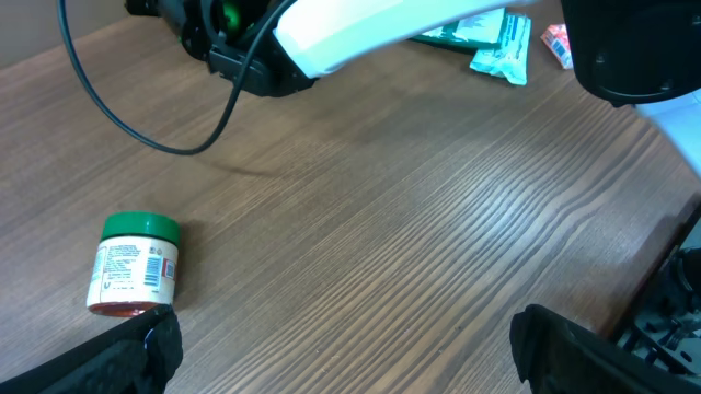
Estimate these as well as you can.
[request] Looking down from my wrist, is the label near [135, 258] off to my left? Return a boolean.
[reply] True
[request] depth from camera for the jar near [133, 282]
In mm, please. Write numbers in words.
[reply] Two hundred ninety-four millimetres
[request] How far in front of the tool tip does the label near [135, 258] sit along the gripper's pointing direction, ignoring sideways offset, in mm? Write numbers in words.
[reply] One hundred seventy-seven millimetres
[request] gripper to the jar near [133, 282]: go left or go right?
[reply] Left
